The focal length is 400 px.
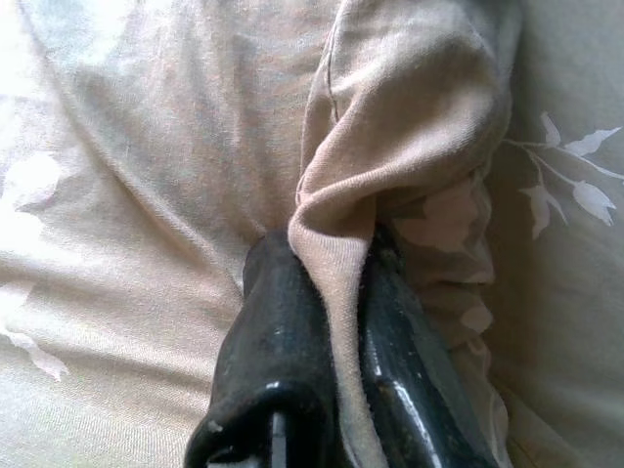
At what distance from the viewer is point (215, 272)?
0.098 meters

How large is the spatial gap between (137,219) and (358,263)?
0.067 m

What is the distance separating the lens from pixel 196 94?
9.2 centimetres

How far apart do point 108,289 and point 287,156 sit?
2.37 inches

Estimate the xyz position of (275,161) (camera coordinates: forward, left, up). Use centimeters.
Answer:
(9.1, 0.8, 1.7)

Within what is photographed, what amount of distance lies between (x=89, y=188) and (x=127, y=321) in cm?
3.8

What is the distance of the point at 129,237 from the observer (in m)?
0.105

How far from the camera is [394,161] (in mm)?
71

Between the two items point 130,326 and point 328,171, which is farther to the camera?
point 130,326

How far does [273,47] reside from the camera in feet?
0.296

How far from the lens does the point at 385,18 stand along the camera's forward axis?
0.075 m

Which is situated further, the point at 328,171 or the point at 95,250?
the point at 95,250

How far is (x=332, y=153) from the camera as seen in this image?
7.1cm

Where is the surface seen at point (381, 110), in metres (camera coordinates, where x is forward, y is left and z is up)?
(0.070, -0.013, 0.022)

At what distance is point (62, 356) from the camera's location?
104 mm

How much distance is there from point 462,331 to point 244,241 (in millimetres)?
67

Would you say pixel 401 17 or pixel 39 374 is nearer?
pixel 401 17

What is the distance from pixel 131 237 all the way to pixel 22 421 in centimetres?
5.5

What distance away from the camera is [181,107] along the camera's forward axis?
3.66 inches

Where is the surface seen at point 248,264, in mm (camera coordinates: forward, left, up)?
(77, 12, -6)
